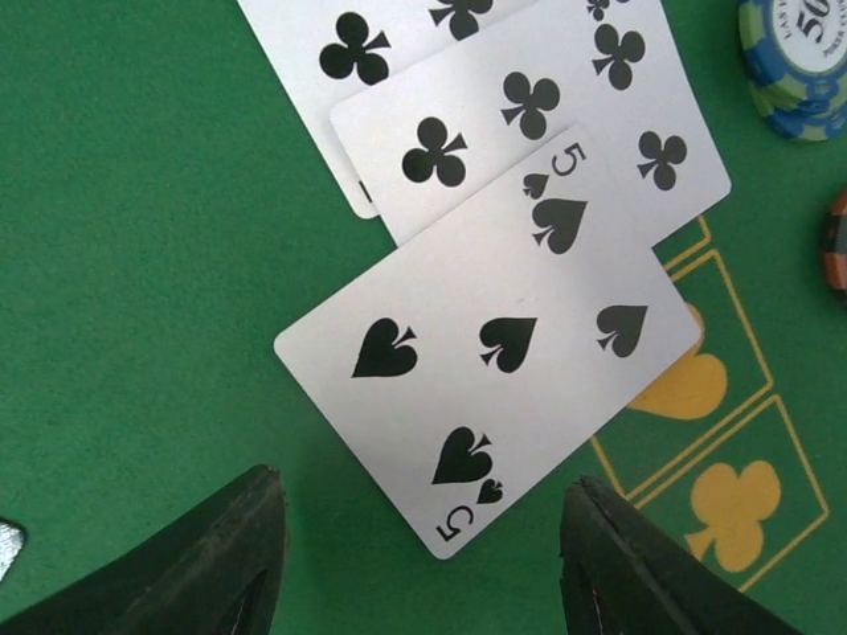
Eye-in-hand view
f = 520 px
Is the card seen at <471, 360>'s width under 0.042 meters? (Y/N) -> N
How far is the card seen at <471, 360> from the chip seen at <792, 39>? -> 0.110 meters
